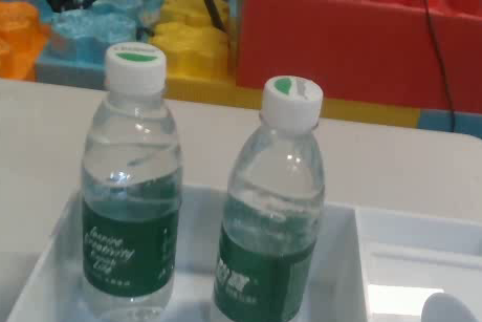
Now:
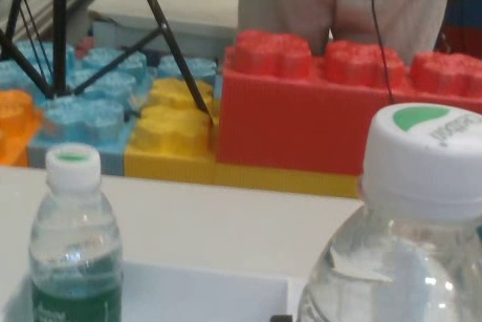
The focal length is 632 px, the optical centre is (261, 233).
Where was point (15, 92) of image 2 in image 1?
[19, 4]
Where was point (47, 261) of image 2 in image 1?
[104, 179]
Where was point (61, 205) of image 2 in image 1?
[120, 113]
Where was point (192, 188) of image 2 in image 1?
[223, 110]
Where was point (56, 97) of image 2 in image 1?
[63, 9]
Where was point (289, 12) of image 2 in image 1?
out of view
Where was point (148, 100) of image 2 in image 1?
[160, 16]
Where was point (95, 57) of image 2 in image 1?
out of view
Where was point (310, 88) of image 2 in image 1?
[342, 5]
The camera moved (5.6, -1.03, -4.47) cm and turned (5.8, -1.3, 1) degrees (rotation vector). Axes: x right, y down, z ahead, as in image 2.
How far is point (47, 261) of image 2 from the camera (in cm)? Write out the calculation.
Match in image 1: (104, 179)
Lens distortion: small
With the camera's turn undone = (104, 179) rotated by (-5.8, 1.3, -1) degrees = (119, 246)
Shift in x = 119 − 47 = 72 px
Pixels from centre = 119 − 261 = -142 px
Depth = (focal length × move right − pixels from centre × move ahead) ÷ shift = (632 × 5.6 − (-142) × (-4.47)) ÷ 72 = (3539.2 − 634.74) ÷ 72 = 2904.46 ÷ 72 = 40.3 cm
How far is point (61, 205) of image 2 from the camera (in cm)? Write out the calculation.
Match in image 1: (120, 113)
Lens distortion: small
With the camera's turn undone = (120, 113) rotated by (-5.8, 1.3, -1) degrees = (135, 181)
Shift in x = 135 − 61 = 74 px
Pixels from centre = 135 − 261 = -126 px
Depth = (focal length × move right − pixels from centre × move ahead) ÷ shift = (632 × 5.6 − (-126) × (-4.47)) ÷ 74 = (3539.2 − 563.22) ÷ 74 = 2975.98 ÷ 74 = 40.2 cm
